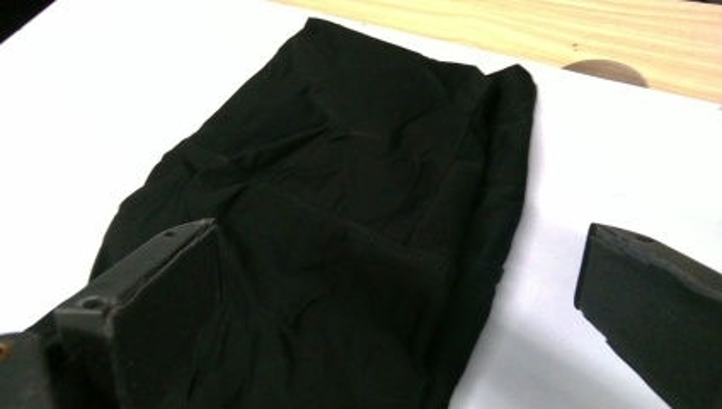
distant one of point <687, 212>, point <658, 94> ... Point <658, 94>
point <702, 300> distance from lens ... 2.4 in
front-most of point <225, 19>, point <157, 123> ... Point <157, 123>
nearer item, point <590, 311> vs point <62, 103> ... Point <590, 311>
